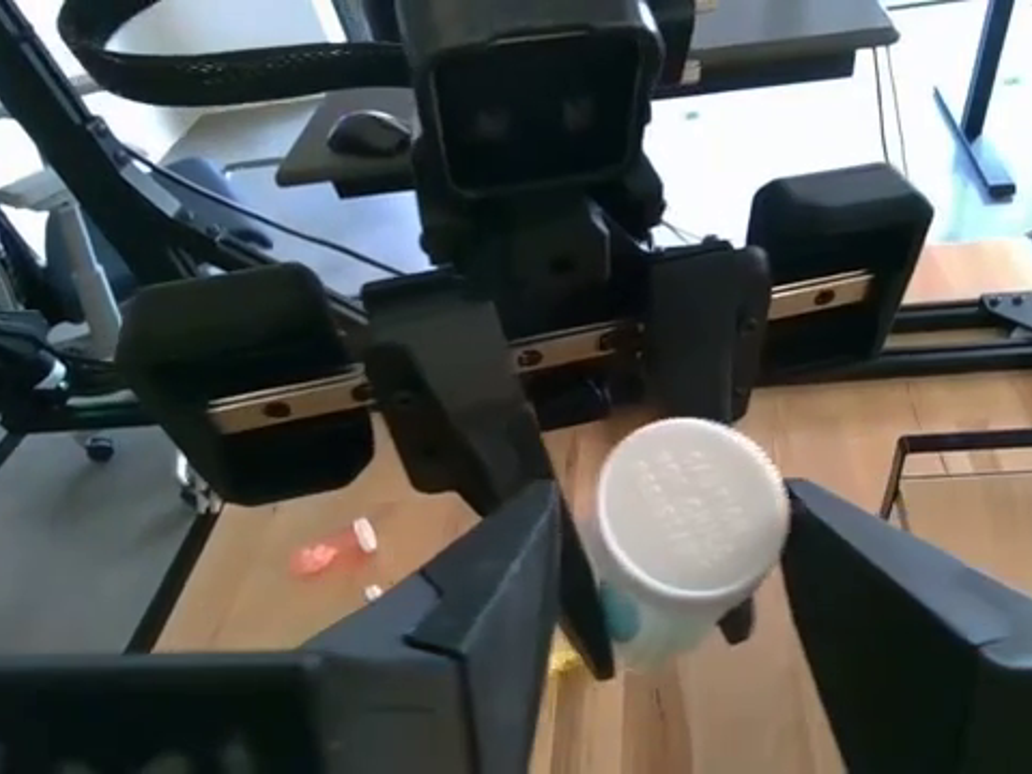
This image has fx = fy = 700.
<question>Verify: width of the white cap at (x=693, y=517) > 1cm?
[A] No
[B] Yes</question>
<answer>B</answer>
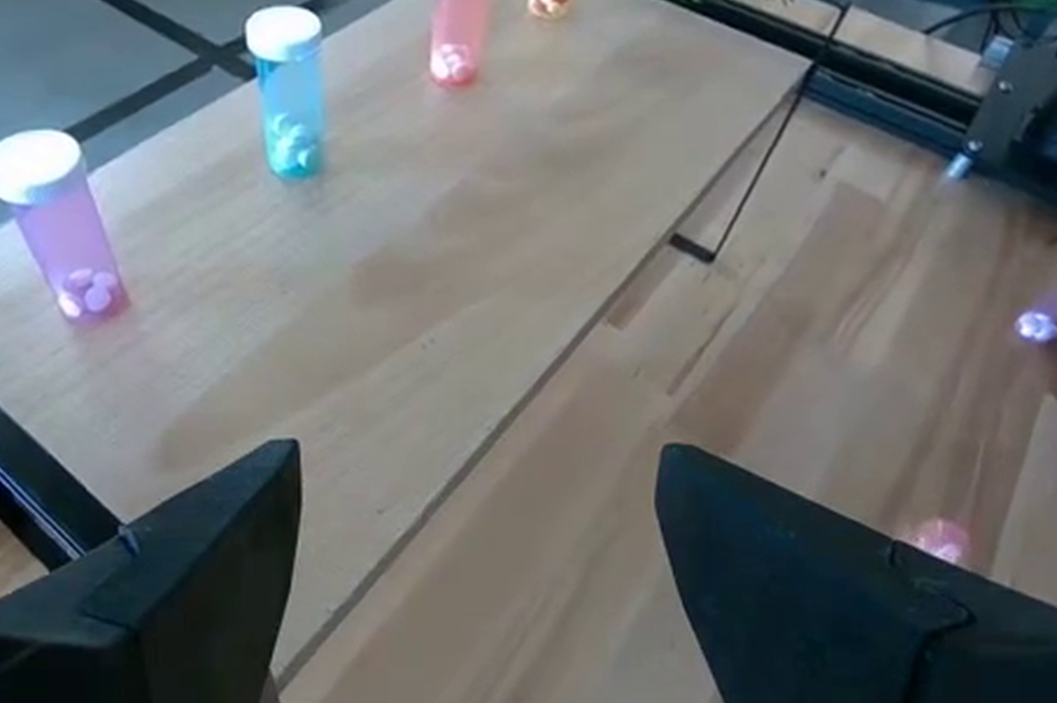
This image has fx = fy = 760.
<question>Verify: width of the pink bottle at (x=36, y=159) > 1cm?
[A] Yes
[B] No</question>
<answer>A</answer>
